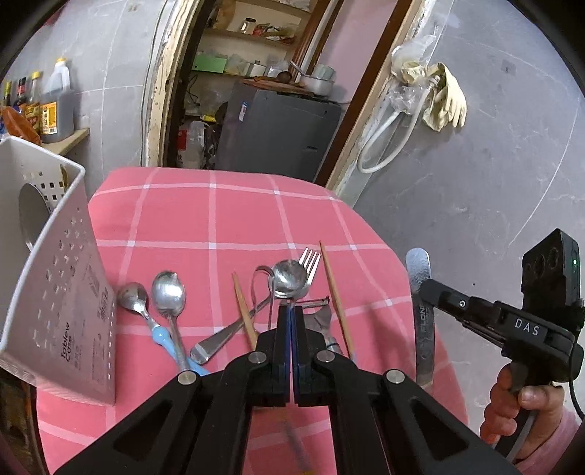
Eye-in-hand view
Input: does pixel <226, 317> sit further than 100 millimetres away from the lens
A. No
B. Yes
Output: B.
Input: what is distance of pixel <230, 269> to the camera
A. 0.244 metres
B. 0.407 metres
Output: A.
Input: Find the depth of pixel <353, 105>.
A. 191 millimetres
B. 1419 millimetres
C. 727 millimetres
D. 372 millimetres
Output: C.
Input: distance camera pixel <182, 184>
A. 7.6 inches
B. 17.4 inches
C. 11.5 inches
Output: C.
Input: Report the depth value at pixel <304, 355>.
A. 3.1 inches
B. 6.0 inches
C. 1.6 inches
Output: A.
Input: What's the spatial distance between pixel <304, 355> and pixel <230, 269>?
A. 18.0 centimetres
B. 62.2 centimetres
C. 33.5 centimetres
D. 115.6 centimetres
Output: A.
